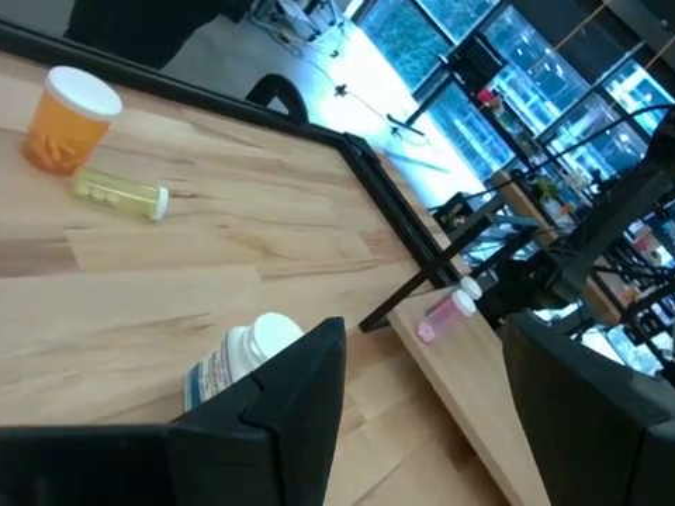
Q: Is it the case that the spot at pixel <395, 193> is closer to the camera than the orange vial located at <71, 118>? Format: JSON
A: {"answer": false}
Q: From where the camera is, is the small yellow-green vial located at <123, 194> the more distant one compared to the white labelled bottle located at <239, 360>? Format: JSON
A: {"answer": true}
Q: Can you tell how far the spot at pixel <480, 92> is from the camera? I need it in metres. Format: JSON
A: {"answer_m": 3.664}
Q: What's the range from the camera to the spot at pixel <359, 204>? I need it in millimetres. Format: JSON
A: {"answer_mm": 683}
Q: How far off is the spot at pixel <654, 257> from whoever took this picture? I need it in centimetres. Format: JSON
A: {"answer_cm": 225.8}
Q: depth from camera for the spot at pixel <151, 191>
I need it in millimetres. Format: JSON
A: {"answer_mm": 376}
